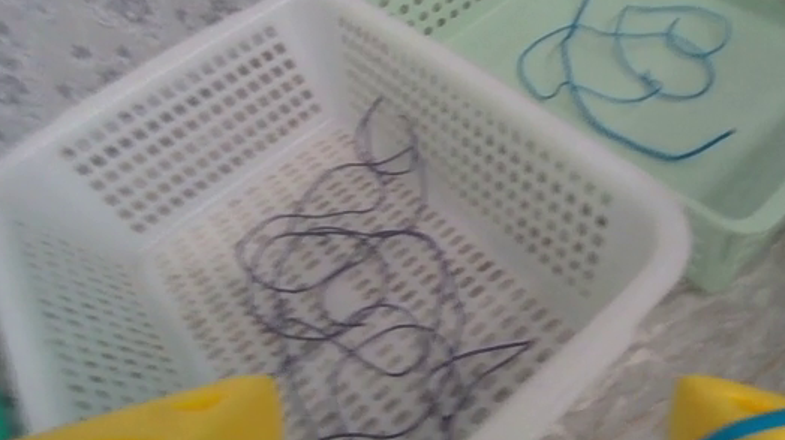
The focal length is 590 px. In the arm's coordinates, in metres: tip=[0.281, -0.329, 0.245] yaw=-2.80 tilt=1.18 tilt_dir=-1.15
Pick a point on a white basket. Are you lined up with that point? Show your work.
White basket: at (646, 240)
Going straight down, the gripper lands: below the image
Gap right in the image ≈ 0.054 m
Gap up in the image ≈ 0.119 m
Image right, in the arm's axes = (cos(yaw), sin(yaw)) = (cos(-2.80), sin(-2.80)) = (-0.942, -0.335)
Image up, in the arm's axes = (-sin(yaw), cos(yaw)) = (0.335, -0.942)
Move = gap right × image right + gap up × image up = 0.054 × (-0.942, -0.335) + 0.119 × (0.335, -0.942) = (-0.011, -0.130) m
Target = tip + move = (0.281, -0.329) + (-0.011, -0.130) = (0.270, -0.459) m
Distance to move = √((-0.011)² + (-0.130)²) = 0.130 m
Lined up (within 0.02 m)? 0.130 ≥ 0.02, so no
